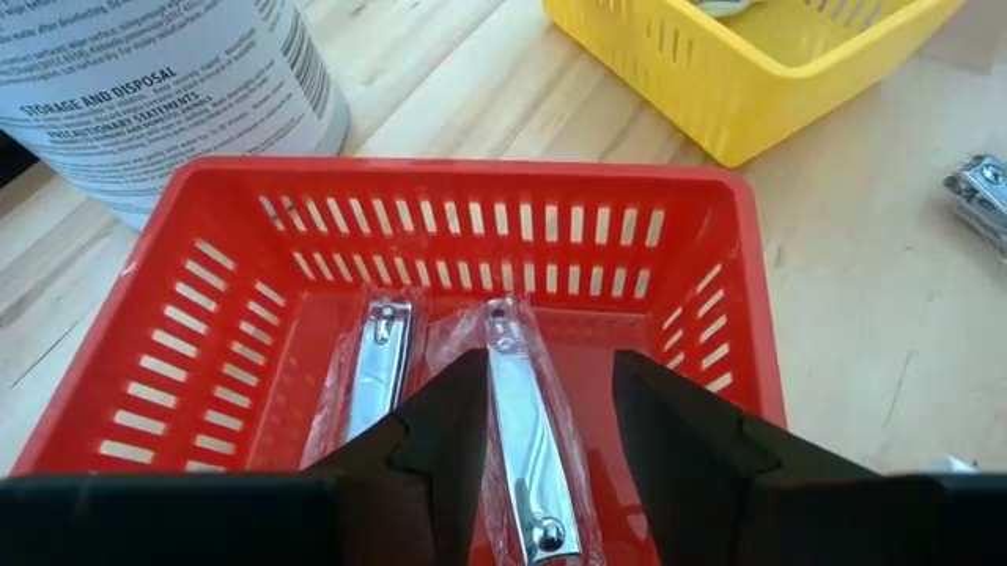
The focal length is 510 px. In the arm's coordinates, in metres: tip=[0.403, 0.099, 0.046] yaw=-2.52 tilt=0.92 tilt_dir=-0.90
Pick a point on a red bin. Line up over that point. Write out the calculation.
Red bin: at (188, 392)
Where the gripper would land: (554, 421)
Error right in the picture ≈ -0.098 m
Error up in the picture ≈ 0.006 m
Picture right, in the arm's axes = (cos(yaw), sin(yaw)) = (cos(-2.52), sin(-2.52)) = (-0.813, -0.582)
Picture up, in the arm's axes = (-sin(yaw), cos(yaw)) = (0.582, -0.813)
Move = error right × picture right + error up × picture up = -0.098 × (-0.813, -0.582) + 0.006 × (0.582, -0.813) = (0.083, 0.052) m
Goal = tip + move = (0.403, 0.099) + (0.083, 0.052) = (0.486, 0.151) m
Distance to move = √(0.083² + 0.052²) = 0.098 m
Lined up already (within 0.02 m)? 0.098 ≥ 0.02, so no
